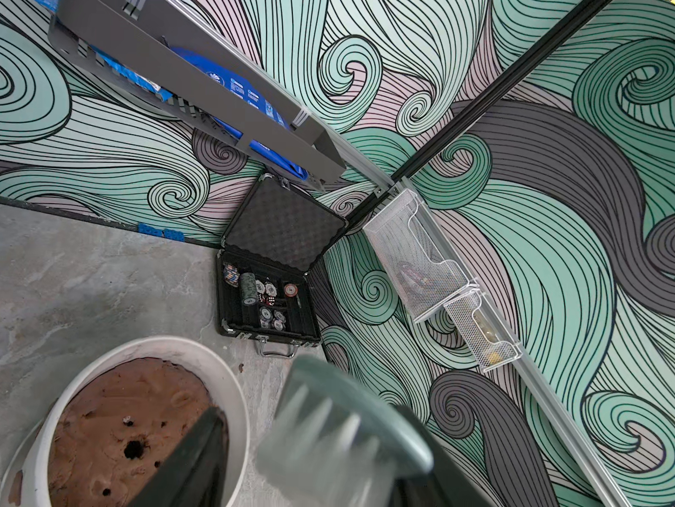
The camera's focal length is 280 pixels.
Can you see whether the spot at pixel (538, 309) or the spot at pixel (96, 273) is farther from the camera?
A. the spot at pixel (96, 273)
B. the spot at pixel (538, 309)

B

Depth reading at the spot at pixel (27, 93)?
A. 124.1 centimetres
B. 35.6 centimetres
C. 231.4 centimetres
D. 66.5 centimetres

B

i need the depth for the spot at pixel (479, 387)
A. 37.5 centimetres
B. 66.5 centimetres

B

